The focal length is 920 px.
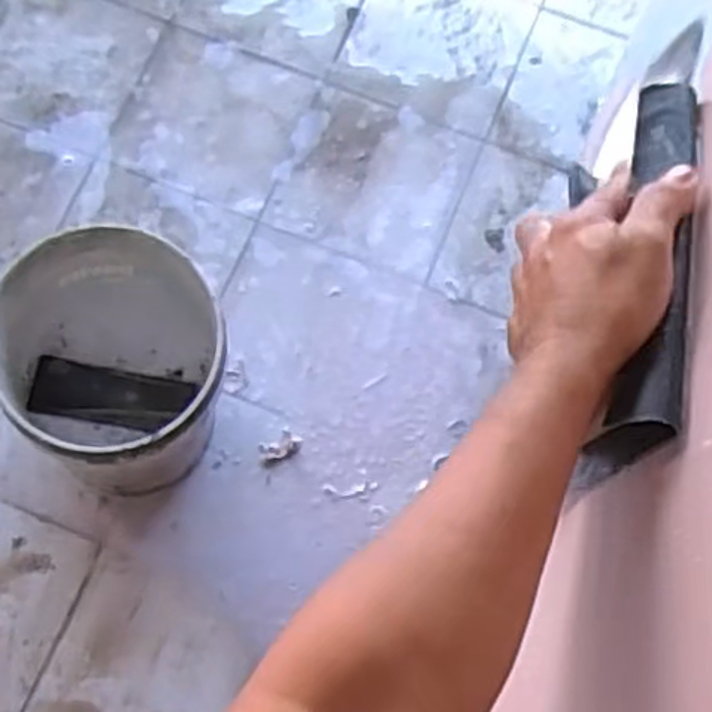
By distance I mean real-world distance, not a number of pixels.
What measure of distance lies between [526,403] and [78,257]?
919 millimetres

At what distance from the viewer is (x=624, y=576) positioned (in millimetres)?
447

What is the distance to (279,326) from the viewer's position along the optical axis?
59.10 inches

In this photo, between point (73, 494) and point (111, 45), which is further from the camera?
point (111, 45)

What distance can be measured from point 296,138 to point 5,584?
2.897 ft

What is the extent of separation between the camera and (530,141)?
1685mm

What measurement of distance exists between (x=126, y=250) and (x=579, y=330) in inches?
35.36

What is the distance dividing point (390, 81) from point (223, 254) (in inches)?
17.19

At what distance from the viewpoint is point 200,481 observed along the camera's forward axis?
1380mm

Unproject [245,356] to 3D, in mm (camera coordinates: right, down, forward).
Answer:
(-178, 2, 1473)

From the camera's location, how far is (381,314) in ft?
4.990

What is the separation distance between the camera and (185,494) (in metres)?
1.372

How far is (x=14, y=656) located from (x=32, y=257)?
0.572m

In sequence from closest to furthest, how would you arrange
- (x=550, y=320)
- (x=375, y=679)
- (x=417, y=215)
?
1. (x=375, y=679)
2. (x=550, y=320)
3. (x=417, y=215)

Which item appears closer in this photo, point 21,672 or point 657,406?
point 657,406

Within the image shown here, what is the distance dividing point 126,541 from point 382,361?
19.41 inches

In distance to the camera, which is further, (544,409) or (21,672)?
(21,672)

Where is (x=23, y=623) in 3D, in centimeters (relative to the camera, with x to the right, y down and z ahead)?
(-49.1, 39.2, 127.9)

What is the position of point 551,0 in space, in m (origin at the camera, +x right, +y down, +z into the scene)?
(0.341, -0.626, 1.801)

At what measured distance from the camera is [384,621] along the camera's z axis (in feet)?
1.128

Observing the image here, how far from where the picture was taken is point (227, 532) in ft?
4.475

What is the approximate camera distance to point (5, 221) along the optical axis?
1.516 metres

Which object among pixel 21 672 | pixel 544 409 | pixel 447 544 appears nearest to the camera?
pixel 447 544
